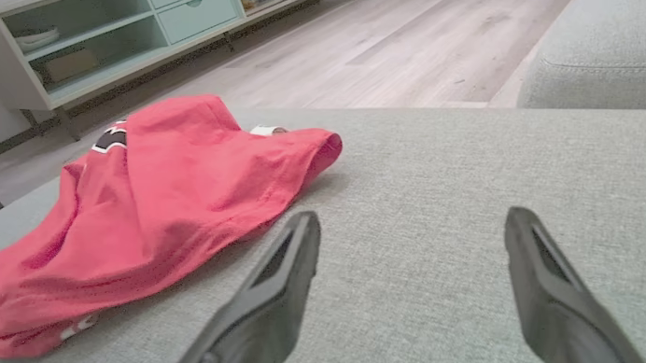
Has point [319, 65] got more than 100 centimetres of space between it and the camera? Yes.
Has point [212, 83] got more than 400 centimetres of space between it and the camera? No.
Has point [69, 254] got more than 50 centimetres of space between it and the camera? No.
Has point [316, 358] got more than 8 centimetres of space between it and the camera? Yes.
